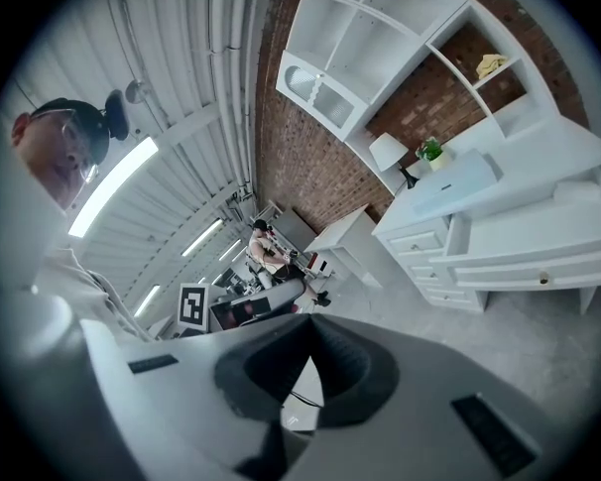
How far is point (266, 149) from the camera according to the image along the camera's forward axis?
6.750 feet

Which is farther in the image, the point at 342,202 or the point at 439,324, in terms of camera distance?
the point at 342,202

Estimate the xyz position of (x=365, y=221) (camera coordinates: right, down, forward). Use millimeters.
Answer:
(651, -191, 1420)

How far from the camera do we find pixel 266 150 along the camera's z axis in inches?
81.80

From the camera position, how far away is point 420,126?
2.099ft

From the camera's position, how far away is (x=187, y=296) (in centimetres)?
19.0

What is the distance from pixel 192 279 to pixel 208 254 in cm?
100.8

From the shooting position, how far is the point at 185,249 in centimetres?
290.4

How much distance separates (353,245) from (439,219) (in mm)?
933

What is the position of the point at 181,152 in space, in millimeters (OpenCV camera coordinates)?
(-1605, -1177, 1575)

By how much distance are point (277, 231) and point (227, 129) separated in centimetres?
178.7

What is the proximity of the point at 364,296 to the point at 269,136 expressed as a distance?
7.738 feet

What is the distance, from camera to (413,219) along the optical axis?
535mm

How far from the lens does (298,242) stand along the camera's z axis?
277.9 centimetres

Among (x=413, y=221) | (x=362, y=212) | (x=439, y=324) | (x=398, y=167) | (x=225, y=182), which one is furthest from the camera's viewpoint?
(x=225, y=182)

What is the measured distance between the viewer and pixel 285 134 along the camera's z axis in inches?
61.55

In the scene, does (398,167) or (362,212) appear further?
(362,212)

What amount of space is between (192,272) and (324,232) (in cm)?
462.9

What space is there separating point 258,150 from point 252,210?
2.433m

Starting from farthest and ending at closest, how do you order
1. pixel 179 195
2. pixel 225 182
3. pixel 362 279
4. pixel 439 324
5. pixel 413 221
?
pixel 225 182, pixel 179 195, pixel 362 279, pixel 439 324, pixel 413 221

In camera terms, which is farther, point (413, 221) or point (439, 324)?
point (439, 324)

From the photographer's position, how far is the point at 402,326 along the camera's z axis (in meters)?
0.903

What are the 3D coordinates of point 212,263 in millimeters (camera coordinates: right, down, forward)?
(-2940, 753, 4644)
